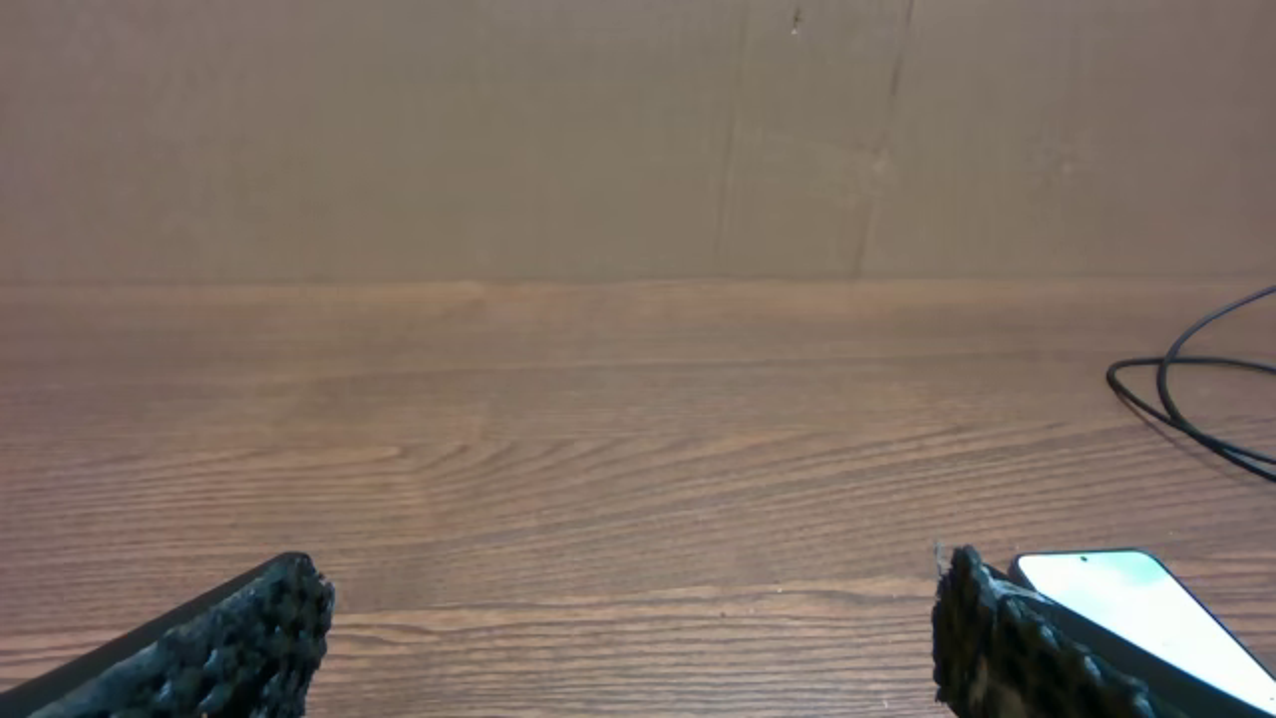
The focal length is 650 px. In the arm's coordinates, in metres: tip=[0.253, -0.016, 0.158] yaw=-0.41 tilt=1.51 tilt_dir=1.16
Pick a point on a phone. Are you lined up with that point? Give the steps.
Phone: at (1113, 587)
Spot straight below the gripper: below the picture
Gap right in the picture ~ 0.236 m
Gap up in the picture ~ 0.147 m
Picture right, in the arm's axes = (cos(yaw), sin(yaw)) = (cos(-0.41), sin(-0.41)) = (0.917, -0.399)
Picture up, in the arm's axes = (-sin(yaw), cos(yaw)) = (0.399, 0.917)
Move = gap right * picture right + gap up * picture up = 0.236 * (0.917, -0.399) + 0.147 * (0.399, 0.917) = (0.275, 0.041) m
Target = tip + move = (0.253, -0.016) + (0.275, 0.041) = (0.528, 0.025) m
Length of the move = sqrt(0.275**2 + 0.041**2) = 0.278 m
Lined up (within 0.02 m)? 0.278 >= 0.02, so no
